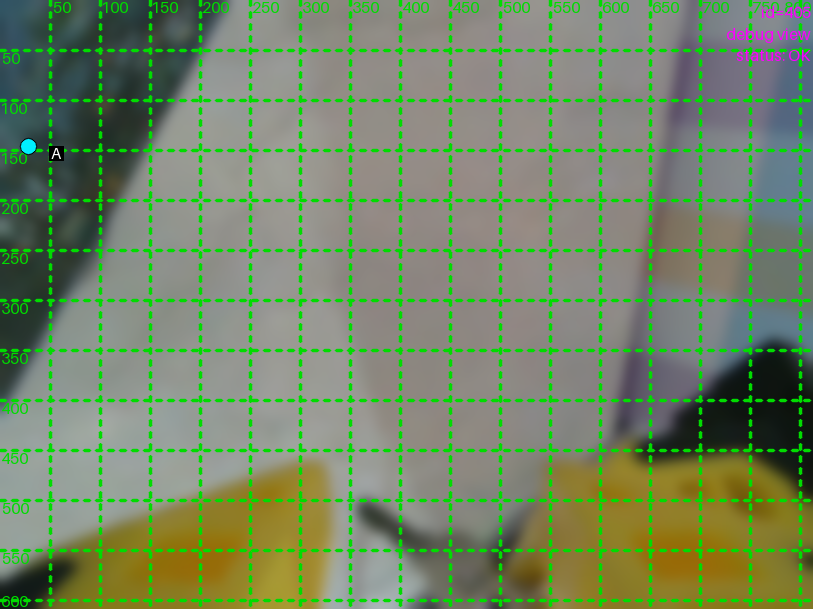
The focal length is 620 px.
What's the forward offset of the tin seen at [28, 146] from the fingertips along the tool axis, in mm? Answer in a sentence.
The approach-axis offset between the TCP and the tin seen at [28, 146] is 55 mm.
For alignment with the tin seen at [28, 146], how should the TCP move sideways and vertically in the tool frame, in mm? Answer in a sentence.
The horizontal and vertical correction to target the tin seen at [28, 146] is 82 mm left and 38 mm up.
